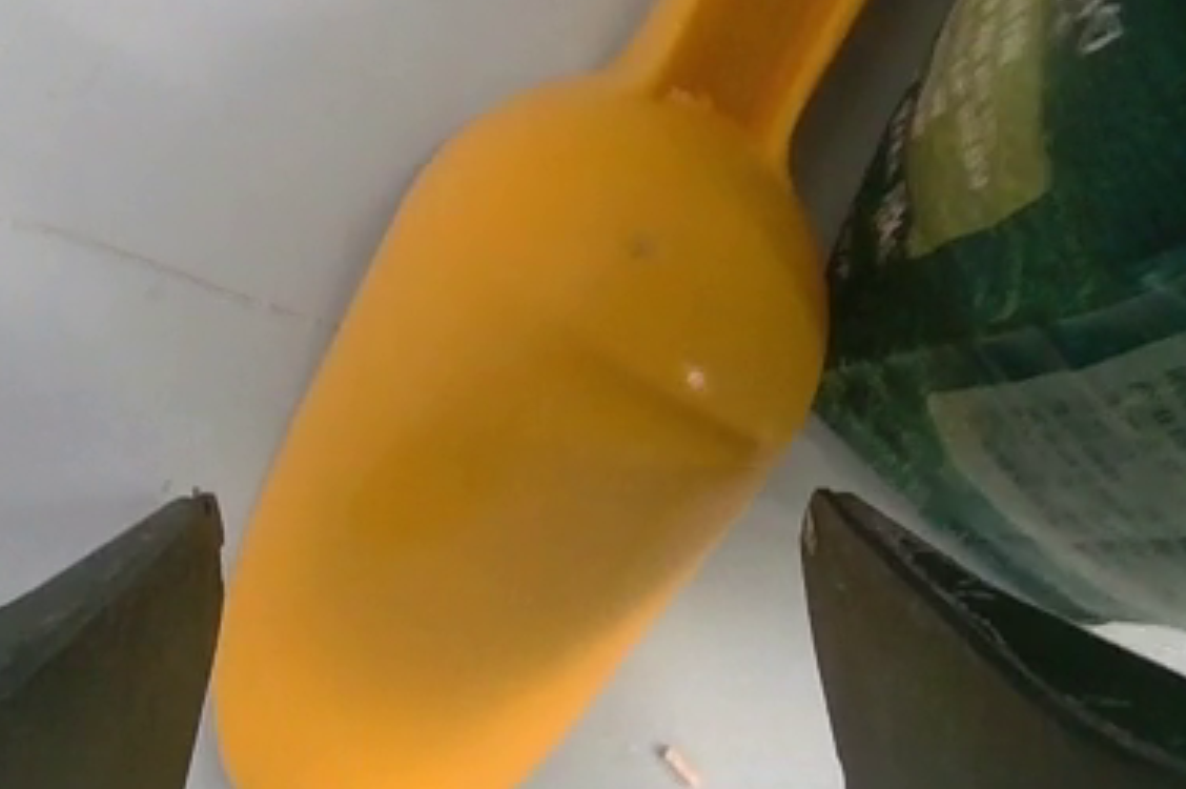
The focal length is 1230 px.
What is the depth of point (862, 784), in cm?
12.5
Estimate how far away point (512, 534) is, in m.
0.149
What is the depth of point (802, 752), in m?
0.188
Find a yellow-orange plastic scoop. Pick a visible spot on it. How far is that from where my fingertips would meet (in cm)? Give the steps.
Where the fingertips would meet: pixel (519, 484), depth ~ 14.9 cm
Yellow-orange plastic scoop: pixel (572, 364), depth ~ 14.4 cm
Ahead = object depth - fingertip depth = 14.4 - 14.9 = -0.5 cm
Right of the fingertips ~ 0.6 cm
Down from the fingertips ~ -1.5 cm
Total distance = sqrt(ahead**2 + right**2 + down**2) = sqrt((-0.5)**2 + 0.6**2 + (-1.5)**2) = 1.7 cm
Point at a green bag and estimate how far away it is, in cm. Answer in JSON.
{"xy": [1178, 269], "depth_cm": 9.7}
